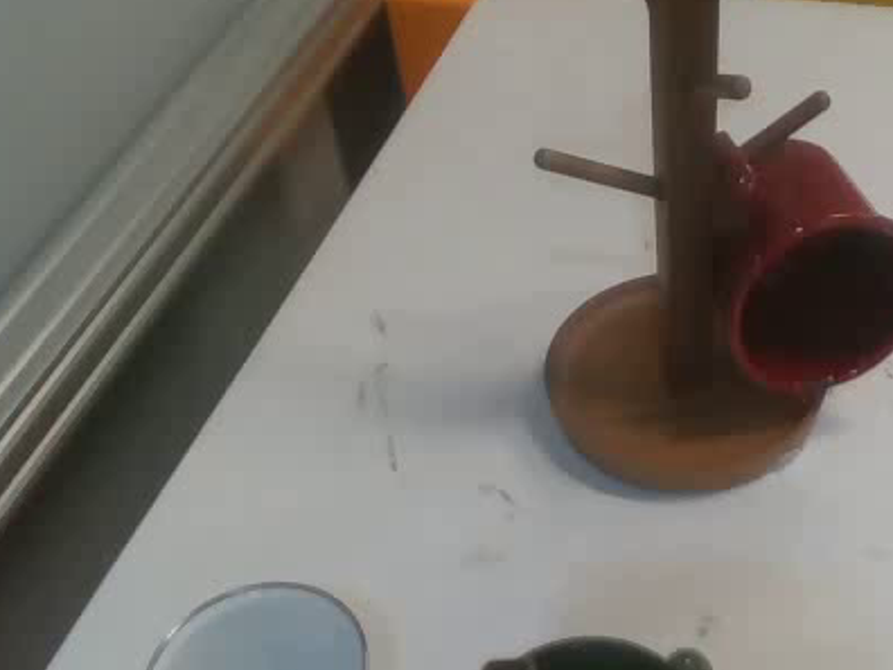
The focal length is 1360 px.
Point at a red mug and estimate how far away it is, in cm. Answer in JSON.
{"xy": [819, 274], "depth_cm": 71.3}
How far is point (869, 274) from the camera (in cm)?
67.7
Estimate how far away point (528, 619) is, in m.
0.64
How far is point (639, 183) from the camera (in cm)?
62.1
